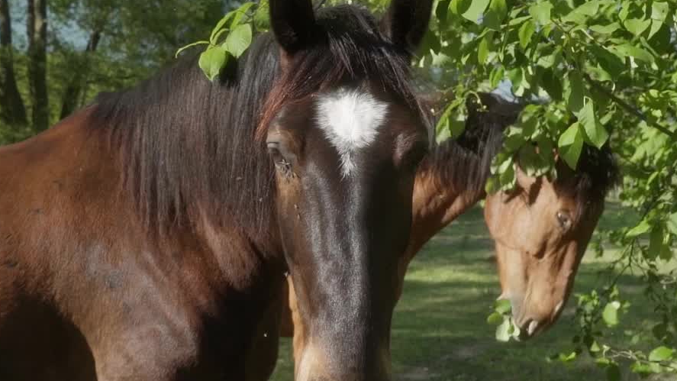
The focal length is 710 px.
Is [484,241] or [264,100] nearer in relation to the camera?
[264,100]

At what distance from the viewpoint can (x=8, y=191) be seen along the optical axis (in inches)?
86.6

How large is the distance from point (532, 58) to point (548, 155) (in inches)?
30.4

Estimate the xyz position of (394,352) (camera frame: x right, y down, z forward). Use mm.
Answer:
(583, 1680, 7375)

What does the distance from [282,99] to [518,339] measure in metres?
2.78

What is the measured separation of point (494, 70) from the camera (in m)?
2.48

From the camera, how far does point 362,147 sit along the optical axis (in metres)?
1.65

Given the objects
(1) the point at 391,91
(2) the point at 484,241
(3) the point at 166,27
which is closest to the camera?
(1) the point at 391,91

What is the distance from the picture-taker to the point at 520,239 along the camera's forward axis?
4.16 meters

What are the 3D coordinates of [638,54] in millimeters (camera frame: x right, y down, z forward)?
(765, -347, 1877)

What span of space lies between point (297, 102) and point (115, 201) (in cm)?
76

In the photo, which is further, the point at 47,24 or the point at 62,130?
the point at 47,24

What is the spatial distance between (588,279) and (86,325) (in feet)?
35.8

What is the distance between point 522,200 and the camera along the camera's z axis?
416 centimetres

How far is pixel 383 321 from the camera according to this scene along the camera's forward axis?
1.65 m

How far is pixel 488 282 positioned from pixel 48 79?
9.38m

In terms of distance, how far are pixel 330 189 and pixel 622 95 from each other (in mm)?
2792

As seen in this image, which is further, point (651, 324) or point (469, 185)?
point (651, 324)

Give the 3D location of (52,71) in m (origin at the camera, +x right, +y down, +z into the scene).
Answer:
(-5.69, -2.37, 13.86)

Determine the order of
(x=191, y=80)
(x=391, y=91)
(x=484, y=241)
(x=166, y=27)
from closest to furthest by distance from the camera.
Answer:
(x=391, y=91) → (x=191, y=80) → (x=166, y=27) → (x=484, y=241)

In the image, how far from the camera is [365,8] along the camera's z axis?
206cm

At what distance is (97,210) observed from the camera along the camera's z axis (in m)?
2.13

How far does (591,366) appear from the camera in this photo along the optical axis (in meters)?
6.74
